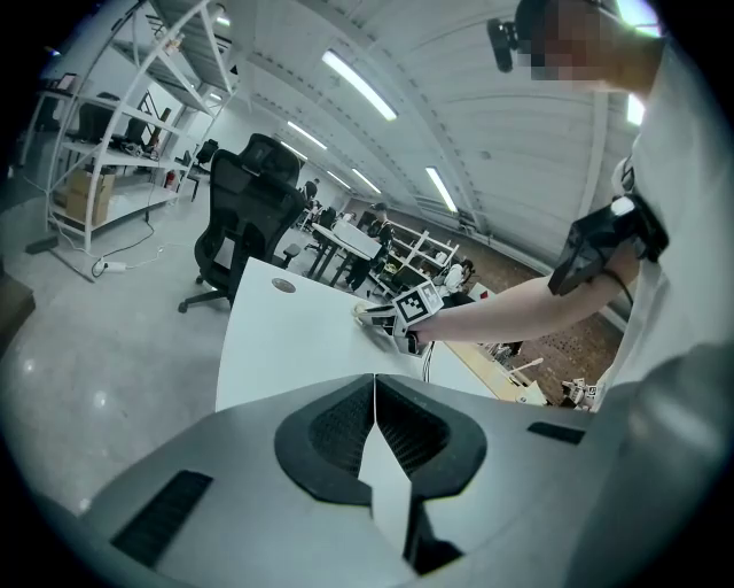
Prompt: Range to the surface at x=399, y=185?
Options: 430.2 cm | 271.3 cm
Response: 430.2 cm

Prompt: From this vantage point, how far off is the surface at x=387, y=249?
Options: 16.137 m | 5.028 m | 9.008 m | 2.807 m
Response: 2.807 m

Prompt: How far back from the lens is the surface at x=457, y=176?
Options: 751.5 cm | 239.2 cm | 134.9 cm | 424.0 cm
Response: 239.2 cm

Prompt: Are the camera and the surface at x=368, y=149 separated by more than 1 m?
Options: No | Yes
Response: Yes

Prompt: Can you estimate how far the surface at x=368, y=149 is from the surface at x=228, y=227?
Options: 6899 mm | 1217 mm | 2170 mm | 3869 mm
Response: 3869 mm

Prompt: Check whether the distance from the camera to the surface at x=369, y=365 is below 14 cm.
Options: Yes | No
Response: No

